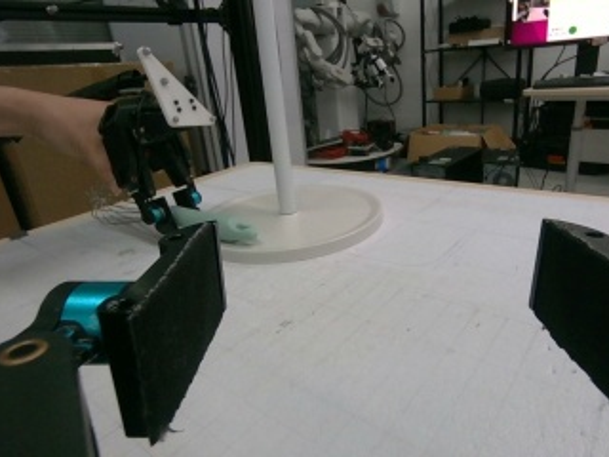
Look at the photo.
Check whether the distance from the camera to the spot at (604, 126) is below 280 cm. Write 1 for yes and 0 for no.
1
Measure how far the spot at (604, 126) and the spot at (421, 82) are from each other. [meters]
1.393
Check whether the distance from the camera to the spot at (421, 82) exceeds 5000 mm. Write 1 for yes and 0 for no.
0
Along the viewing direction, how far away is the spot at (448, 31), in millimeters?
2910
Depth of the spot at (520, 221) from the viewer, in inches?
15.7
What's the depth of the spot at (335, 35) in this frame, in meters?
2.900
